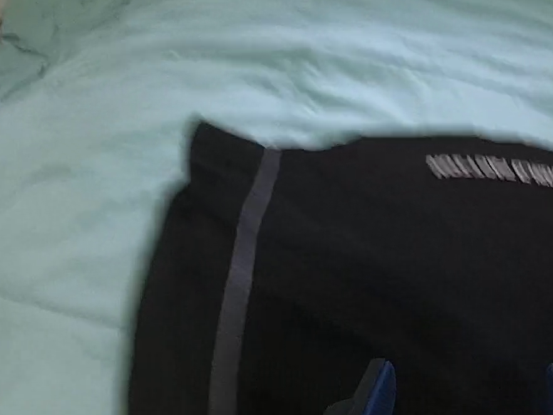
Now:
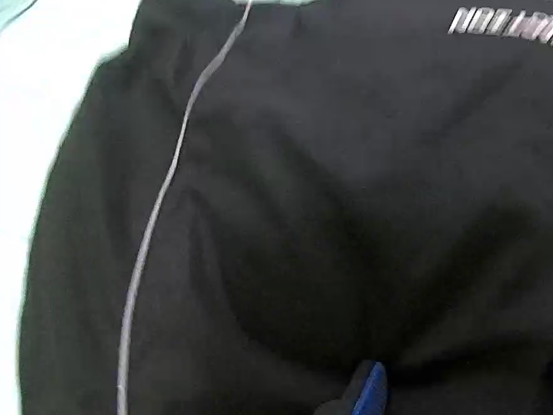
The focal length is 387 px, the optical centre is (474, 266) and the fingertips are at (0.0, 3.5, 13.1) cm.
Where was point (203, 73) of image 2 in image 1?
[246, 201]
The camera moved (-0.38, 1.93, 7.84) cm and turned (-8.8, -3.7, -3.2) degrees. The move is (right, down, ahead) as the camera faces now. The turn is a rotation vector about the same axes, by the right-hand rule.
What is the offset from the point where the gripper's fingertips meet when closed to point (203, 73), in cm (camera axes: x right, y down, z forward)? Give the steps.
In image 1: (246, 201)
Lens distortion: too large to triangulate
Estimated depth ≈ 15.0 cm
Right of the camera ≈ -14.6 cm
Down from the camera ≈ -10.4 cm
From the fingertips = (right, down, depth) - fingertips = (-14.6, -10.4, 15.0) - (0.0, 3.5, 13.1) = (-14.6, -13.9, 1.9) cm
Between the fingers? no
